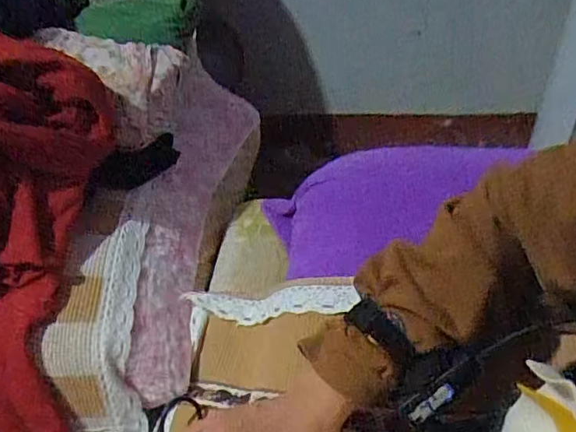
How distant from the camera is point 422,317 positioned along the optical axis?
39.8 cm

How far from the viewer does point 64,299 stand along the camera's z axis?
1.708 ft

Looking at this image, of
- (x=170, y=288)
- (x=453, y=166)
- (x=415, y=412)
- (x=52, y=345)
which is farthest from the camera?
(x=453, y=166)

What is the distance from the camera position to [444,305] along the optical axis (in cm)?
39.6

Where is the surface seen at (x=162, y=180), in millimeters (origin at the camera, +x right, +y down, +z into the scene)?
(-155, -44, 654)

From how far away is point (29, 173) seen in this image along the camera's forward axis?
51.5 cm

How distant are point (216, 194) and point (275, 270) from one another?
171 millimetres

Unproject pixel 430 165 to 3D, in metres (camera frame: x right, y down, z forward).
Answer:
(0.168, -0.059, 0.652)

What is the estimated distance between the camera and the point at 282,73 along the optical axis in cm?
92.7

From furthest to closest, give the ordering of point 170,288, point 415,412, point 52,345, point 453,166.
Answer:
1. point 453,166
2. point 170,288
3. point 52,345
4. point 415,412

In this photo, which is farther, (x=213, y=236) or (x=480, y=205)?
(x=213, y=236)

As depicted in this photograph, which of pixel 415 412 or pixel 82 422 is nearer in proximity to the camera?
pixel 415 412

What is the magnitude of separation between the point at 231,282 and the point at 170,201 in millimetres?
130

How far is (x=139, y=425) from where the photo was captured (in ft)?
1.76

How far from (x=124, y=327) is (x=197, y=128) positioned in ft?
1.05

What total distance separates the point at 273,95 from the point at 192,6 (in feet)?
0.99

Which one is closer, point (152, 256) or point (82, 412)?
point (82, 412)

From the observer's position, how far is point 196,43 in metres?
0.83

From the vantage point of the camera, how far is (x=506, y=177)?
1.379 feet

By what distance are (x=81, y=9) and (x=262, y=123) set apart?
0.32 meters

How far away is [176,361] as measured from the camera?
540 millimetres

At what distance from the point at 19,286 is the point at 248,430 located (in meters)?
0.28

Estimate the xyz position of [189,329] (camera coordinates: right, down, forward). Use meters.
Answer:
(-0.108, 0.125, 0.576)
